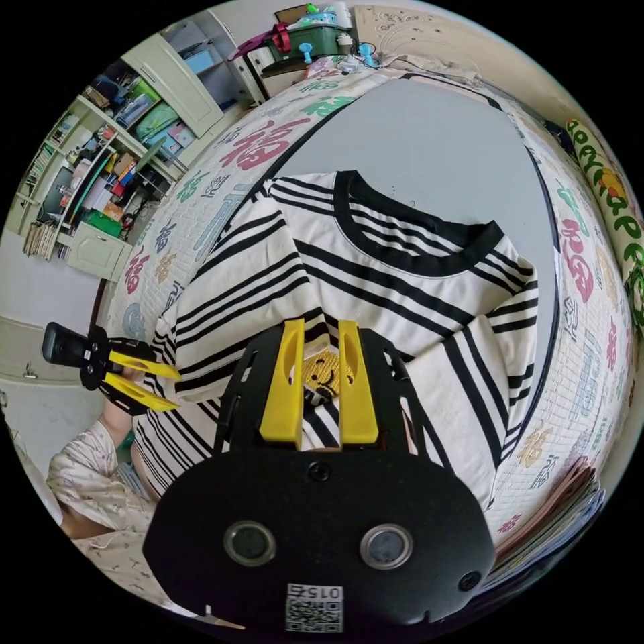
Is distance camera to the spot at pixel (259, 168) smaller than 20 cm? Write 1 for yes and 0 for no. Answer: 0
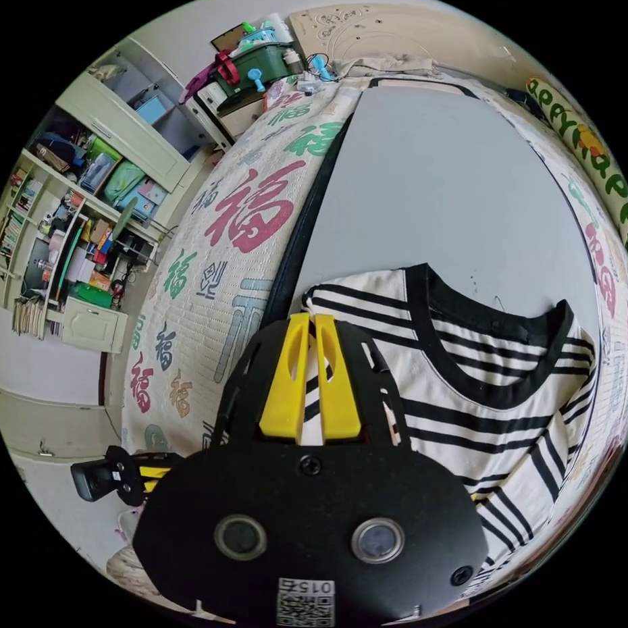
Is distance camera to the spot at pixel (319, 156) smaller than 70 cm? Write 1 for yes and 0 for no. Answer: 1
